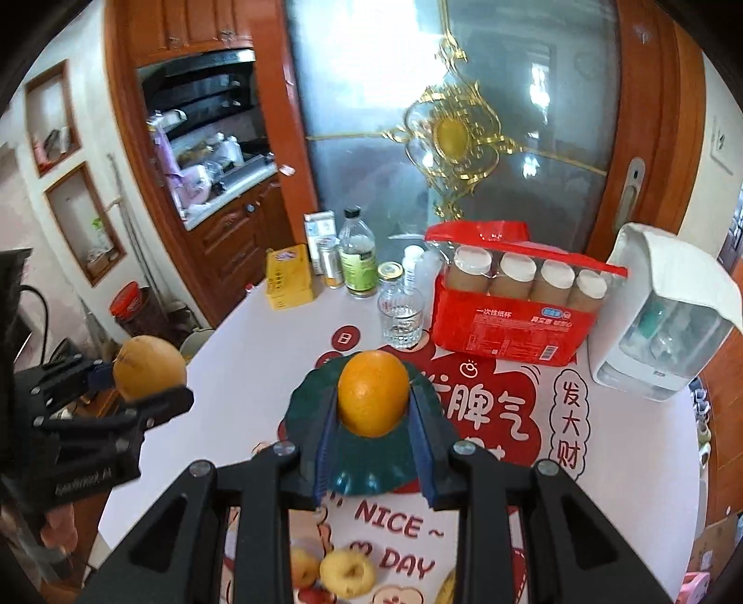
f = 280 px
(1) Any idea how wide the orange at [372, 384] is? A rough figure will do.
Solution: 3 cm
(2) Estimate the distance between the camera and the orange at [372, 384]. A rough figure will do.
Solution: 11 cm
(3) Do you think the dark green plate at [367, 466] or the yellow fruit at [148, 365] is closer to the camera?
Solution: The yellow fruit
